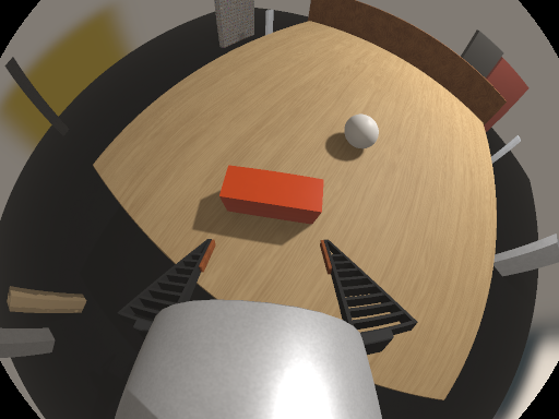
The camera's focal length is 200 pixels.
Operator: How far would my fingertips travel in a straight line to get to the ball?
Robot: 27.5 centimetres
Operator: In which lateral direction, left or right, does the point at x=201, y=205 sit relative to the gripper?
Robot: left
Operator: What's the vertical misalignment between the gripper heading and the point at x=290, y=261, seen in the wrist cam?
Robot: 10.8 centimetres down
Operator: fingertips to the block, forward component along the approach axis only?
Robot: 12.1 centimetres
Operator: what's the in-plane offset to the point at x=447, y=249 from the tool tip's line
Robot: 34.8 centimetres right; 12.1 centimetres down
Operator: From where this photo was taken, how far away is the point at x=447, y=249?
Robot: 29.4 centimetres
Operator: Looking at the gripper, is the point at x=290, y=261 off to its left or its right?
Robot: right
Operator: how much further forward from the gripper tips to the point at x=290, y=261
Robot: 10.5 centimetres
